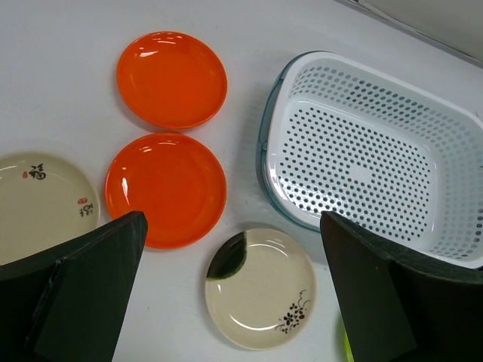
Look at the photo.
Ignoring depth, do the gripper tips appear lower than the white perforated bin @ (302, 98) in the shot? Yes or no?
Yes.

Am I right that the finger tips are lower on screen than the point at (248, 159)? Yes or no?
Yes.

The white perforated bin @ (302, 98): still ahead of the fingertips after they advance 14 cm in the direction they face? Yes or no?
Yes

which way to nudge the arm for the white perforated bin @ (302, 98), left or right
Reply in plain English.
To reach the white perforated bin @ (302, 98), the hand has to go right.

